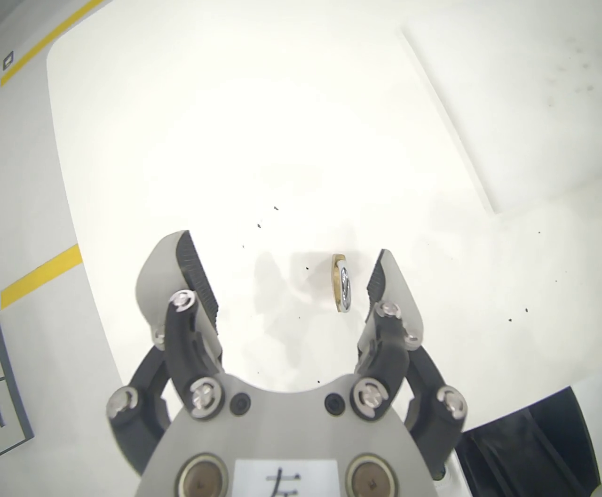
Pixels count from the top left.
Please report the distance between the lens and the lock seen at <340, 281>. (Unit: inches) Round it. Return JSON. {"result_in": 7}
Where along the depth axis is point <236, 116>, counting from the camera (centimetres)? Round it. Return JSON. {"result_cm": 22}
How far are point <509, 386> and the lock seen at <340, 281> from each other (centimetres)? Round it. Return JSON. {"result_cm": 19}
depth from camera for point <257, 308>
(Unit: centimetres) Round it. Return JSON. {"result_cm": 22}
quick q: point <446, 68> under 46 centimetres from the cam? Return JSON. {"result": true}
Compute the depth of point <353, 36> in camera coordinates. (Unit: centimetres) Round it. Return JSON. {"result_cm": 21}
